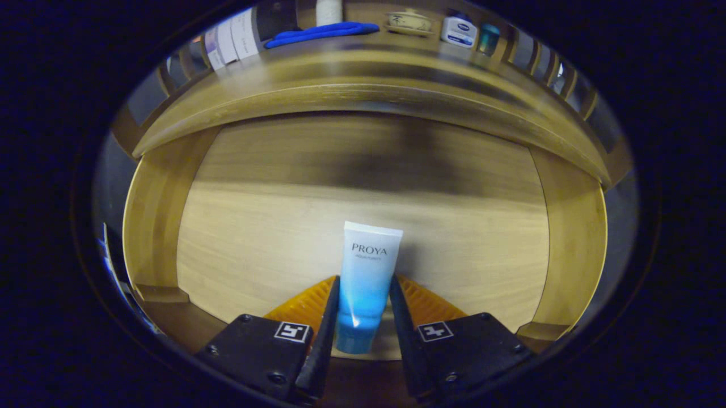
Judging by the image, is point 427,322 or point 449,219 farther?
point 449,219

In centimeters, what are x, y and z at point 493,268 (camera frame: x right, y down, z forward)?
(11.9, 6.8, 13.3)

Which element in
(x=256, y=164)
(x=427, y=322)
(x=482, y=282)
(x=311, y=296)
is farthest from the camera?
(x=256, y=164)

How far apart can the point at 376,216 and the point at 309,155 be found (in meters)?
0.10

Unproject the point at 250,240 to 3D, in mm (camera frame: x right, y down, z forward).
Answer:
(-110, 37, 142)

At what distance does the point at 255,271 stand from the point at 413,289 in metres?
0.14

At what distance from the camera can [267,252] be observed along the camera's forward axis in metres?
0.14

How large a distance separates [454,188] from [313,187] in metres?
0.13

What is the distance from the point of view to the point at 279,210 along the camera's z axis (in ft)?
0.50

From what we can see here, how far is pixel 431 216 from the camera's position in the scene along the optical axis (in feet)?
0.49

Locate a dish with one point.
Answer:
(409, 22)

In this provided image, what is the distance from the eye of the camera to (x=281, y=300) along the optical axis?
126mm

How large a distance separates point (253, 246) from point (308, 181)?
8.7cm

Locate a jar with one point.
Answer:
[458,31]

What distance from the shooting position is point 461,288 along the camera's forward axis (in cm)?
13.0

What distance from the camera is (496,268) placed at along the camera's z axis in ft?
0.44

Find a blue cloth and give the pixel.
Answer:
[320,32]

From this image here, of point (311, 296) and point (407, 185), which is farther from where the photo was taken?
point (407, 185)

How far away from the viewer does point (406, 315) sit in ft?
0.26

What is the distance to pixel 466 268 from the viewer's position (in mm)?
135
